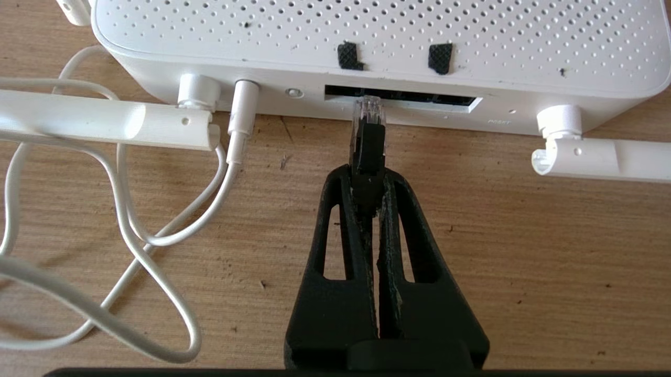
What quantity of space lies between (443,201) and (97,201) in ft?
0.462

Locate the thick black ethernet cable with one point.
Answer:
[367,152]

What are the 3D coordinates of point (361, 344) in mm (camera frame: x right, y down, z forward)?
(4, 28, 64)

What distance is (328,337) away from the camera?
0.229 ft

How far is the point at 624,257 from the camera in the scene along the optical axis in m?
0.140

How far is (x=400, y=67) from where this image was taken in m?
0.114

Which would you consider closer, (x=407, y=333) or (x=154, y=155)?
(x=407, y=333)

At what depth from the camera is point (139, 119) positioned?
0.116 m

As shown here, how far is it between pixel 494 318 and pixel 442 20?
112 mm

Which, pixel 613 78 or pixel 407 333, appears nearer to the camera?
pixel 407 333

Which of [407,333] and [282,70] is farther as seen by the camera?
[282,70]

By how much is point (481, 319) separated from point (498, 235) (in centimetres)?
3.4

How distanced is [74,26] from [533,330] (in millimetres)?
235

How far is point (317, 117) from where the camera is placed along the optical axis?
146mm

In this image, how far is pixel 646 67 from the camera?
4.71 inches

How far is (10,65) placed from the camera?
0.479 feet

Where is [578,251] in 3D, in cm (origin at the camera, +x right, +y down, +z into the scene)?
(9.9, 2.2, 14.0)

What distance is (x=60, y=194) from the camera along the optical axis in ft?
0.447
